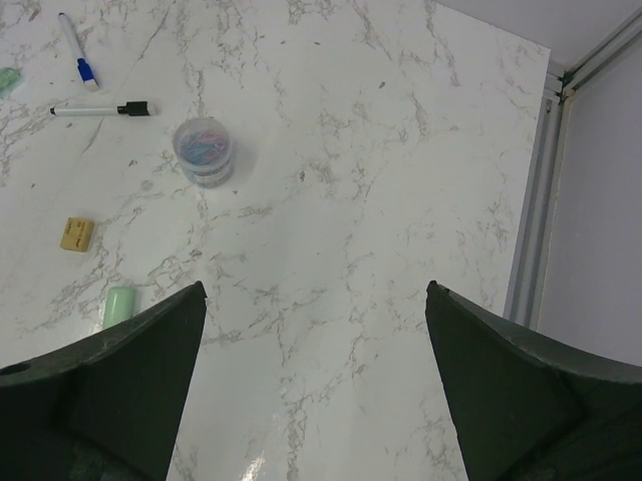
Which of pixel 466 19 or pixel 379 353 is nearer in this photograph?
pixel 379 353

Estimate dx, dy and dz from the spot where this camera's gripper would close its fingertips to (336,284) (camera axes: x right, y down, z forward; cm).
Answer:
(2.1, 2.7, 28.9)

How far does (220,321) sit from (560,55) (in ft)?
2.045

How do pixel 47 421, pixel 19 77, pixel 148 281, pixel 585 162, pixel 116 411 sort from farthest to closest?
pixel 585 162 > pixel 19 77 > pixel 148 281 > pixel 116 411 > pixel 47 421

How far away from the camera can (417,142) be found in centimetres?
50.3

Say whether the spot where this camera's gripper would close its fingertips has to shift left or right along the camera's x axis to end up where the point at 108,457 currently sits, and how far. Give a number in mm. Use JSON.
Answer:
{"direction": "left", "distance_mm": 43}

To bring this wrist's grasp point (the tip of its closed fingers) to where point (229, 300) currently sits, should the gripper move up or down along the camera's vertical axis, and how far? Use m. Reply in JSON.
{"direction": "down", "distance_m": 0.042}

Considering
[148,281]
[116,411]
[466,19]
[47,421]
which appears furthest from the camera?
[466,19]

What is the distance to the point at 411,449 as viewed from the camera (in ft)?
1.321

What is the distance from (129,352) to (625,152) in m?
0.573

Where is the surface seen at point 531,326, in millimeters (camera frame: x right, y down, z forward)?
(269, 108, 494)

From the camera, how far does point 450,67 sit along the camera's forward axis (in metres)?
0.545

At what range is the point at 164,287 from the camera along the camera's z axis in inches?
16.10

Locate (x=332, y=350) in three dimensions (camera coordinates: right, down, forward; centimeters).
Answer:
(1.4, 11.6, 41.8)

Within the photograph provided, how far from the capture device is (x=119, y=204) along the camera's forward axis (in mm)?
425

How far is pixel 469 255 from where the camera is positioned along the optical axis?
472 mm

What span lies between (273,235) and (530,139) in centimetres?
37.6

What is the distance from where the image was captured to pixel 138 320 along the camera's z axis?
108mm

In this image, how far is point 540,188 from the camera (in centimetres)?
53.1

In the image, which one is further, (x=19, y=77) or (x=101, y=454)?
(x=19, y=77)

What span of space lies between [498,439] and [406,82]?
1.684 feet

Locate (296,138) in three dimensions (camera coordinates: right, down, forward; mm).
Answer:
(-28, -125, 479)

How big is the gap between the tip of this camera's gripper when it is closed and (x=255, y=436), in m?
0.297

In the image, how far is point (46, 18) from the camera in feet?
1.548

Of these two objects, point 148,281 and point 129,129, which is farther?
point 129,129

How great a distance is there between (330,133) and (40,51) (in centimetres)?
35.6

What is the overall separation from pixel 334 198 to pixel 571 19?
0.427 meters
